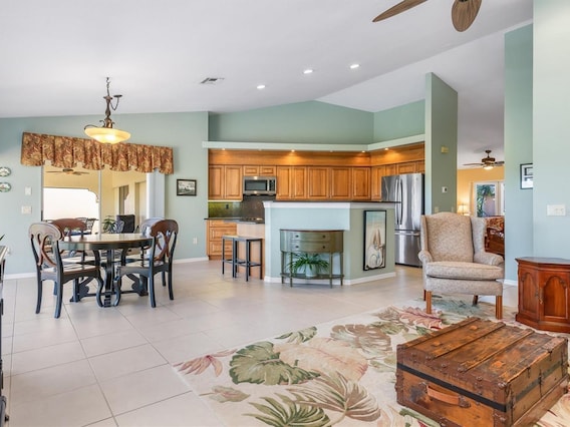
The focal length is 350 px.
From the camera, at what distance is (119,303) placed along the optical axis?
13.1ft

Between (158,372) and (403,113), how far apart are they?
7.21 metres

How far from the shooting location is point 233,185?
7.82 metres

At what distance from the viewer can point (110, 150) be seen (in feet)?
20.5

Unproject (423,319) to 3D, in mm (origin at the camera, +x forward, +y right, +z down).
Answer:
(3458, 1359, 1037)

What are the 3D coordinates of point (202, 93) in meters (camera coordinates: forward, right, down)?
(5.88, -1.39, -2.01)

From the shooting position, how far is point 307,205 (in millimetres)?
5008

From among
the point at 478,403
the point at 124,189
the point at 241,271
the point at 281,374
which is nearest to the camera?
the point at 478,403

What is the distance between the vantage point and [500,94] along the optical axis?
266 inches

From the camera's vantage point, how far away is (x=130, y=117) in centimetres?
658

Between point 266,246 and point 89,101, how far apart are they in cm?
347

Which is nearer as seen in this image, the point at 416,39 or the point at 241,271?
the point at 416,39

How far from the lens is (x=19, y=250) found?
548cm

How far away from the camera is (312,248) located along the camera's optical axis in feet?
15.6

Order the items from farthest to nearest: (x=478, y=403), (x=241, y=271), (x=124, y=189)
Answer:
(x=124, y=189) → (x=241, y=271) → (x=478, y=403)

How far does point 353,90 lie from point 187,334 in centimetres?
601

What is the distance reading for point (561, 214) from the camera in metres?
3.62

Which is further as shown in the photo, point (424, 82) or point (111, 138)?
point (424, 82)

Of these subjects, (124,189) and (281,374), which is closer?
(281,374)

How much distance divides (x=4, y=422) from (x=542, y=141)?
4.93 metres

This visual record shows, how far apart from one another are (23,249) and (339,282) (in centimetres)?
494

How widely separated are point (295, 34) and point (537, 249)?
3564 mm

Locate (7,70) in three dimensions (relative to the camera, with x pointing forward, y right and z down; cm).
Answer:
(366, -292, -150)
